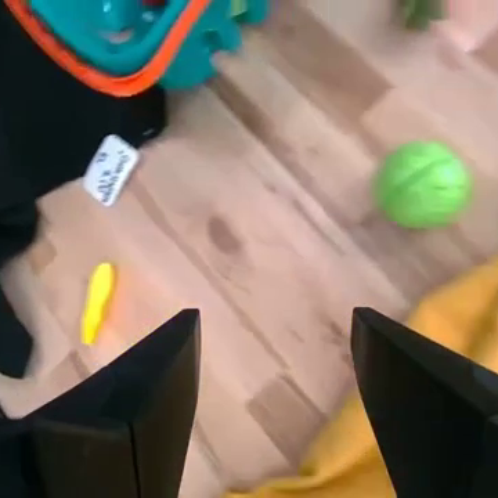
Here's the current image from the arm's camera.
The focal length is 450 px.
Operator: Which way must the camera pan, left or right, for the yellow cloth located at (497,316) to arrive at the middle of the frame?
Robot: right
Operator: Is the yellow cloth located at (497,316) most distant from the right or left edge of the photo?
Robot: left
